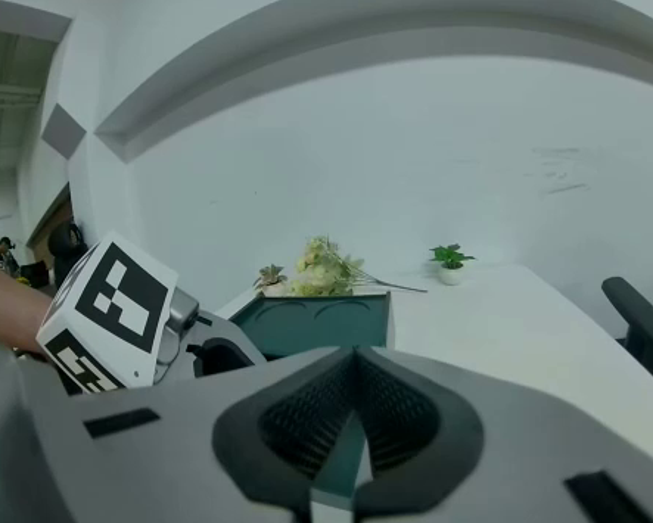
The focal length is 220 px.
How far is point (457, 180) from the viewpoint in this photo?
0.46 m

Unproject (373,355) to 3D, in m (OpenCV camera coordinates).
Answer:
(0.021, 0.044, 0.098)

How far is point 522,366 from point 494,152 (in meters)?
0.48

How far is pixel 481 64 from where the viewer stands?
0.34m

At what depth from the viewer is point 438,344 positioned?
0.31 meters

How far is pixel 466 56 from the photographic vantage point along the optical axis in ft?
1.14

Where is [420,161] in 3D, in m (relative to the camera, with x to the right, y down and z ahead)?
(0.226, -0.244, 0.476)

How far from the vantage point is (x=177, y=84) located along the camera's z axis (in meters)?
0.57

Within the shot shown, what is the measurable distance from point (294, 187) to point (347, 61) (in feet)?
1.22

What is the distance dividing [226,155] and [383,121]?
1.602ft

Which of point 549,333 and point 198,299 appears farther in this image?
point 198,299

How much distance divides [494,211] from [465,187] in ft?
0.33

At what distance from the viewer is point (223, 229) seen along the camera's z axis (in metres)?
0.73

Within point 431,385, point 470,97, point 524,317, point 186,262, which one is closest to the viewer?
point 431,385

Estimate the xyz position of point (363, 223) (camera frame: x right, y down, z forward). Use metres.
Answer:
(0.096, -0.101, 0.574)

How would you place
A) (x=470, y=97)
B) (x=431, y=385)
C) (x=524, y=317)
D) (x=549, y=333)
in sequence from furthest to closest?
(x=470, y=97)
(x=524, y=317)
(x=549, y=333)
(x=431, y=385)

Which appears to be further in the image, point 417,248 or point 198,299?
point 198,299

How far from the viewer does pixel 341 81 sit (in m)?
0.47

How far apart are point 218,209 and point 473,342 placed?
30.60 inches

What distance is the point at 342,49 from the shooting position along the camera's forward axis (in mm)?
435

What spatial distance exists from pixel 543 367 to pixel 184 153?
1064 millimetres

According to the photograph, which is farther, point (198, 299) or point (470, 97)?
point (198, 299)

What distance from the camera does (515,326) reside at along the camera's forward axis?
0.28 meters
